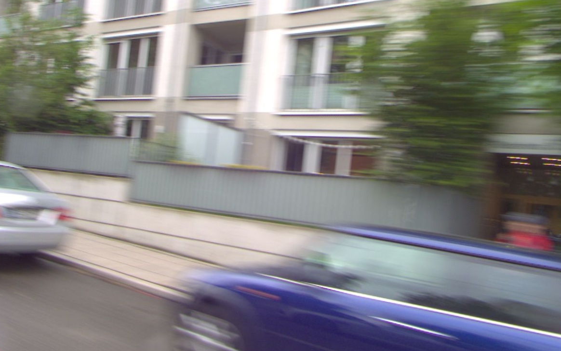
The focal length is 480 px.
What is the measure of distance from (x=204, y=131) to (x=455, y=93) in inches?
275

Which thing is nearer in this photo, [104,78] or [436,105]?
[436,105]

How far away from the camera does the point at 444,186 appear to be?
7372 mm

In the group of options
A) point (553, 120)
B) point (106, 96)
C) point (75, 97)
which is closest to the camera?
point (553, 120)

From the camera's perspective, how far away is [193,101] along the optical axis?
1531cm

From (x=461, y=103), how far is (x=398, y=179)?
5.03 feet

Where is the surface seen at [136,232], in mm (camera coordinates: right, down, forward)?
(-3065, 1171, 9903)

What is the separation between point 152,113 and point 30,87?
3965mm

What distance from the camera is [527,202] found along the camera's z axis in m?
12.4

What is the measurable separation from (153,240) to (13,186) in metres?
3.22

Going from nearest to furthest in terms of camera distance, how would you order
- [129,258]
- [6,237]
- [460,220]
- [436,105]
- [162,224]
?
[6,237] → [436,105] → [129,258] → [460,220] → [162,224]

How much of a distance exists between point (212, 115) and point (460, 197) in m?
8.66

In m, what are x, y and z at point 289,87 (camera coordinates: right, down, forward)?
(0.23, -2.43, 13.74)

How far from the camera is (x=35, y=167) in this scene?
38.6ft

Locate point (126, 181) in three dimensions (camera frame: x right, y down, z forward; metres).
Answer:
(-3.35, 0.13, 10.19)

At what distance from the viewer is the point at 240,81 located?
1452 centimetres

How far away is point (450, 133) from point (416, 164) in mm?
637

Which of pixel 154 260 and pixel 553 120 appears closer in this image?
pixel 154 260

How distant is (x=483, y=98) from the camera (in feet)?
26.4

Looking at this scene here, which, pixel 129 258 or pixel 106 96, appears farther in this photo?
pixel 106 96

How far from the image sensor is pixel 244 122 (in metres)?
14.0

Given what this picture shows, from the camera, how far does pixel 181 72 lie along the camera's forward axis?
1535 cm

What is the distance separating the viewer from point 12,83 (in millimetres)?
12785
